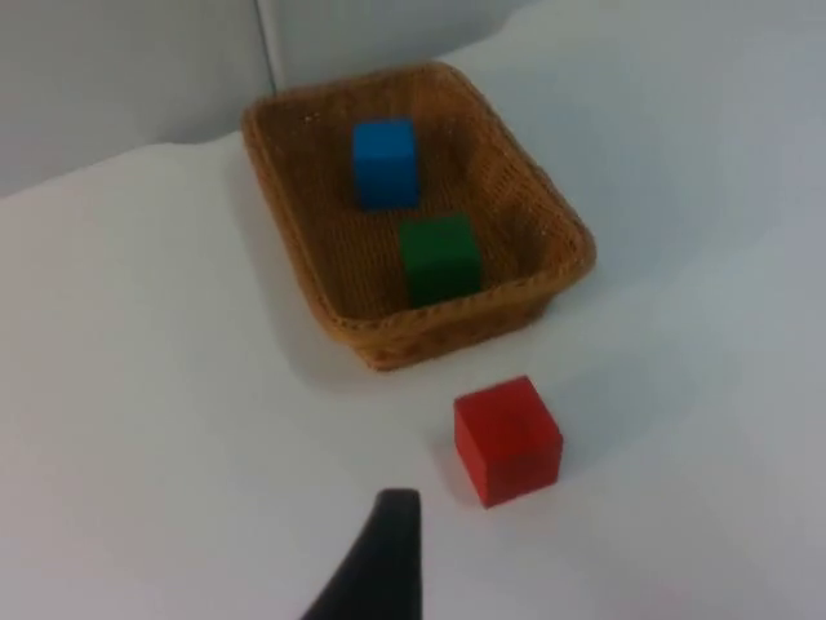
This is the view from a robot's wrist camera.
Input: Looking at this photo, what's the depth of the red cube? I need it in centimetres.
Output: 44.9 cm
Input: For a two-finger grasp, how wide is the red cube? I need it in centimetres.
Output: 6.4 cm
